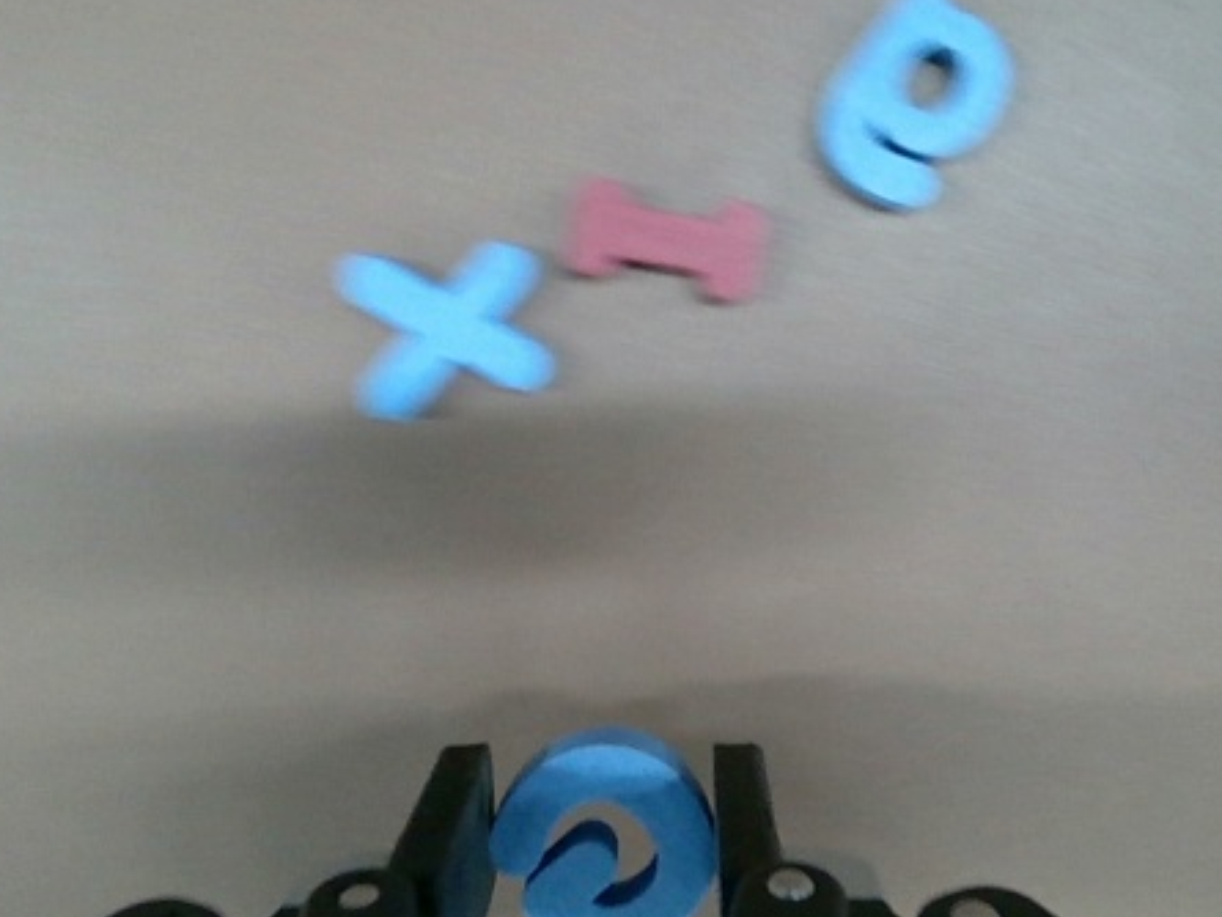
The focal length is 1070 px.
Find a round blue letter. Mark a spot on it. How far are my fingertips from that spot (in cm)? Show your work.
Where the fingertips would meet: pixel (600, 800), depth ≈ 16.4 cm
Round blue letter: pixel (602, 846), depth ≈ 14.8 cm
Forward = object depth - fingertip depth = 14.8 - 16.4 = -1.6 cm
Right of the fingertips ≈ 0.1 cm
Down from the fingertips ≈ 0.1 cm
Total distance = √(forward² + right² + down²) = √((-1.6)² + 0.1² + 0.1²) = 1.6 cm
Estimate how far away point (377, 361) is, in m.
0.19
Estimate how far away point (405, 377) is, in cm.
18.3
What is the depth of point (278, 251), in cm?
19.1
